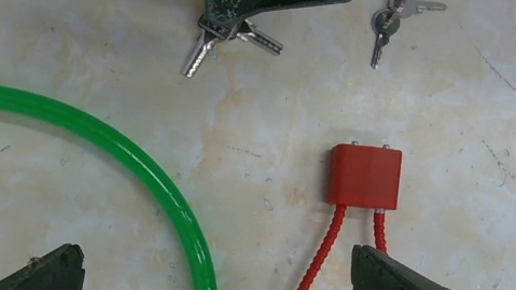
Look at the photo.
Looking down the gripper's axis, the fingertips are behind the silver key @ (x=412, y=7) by 16.2 centimetres.
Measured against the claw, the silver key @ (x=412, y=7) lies right.
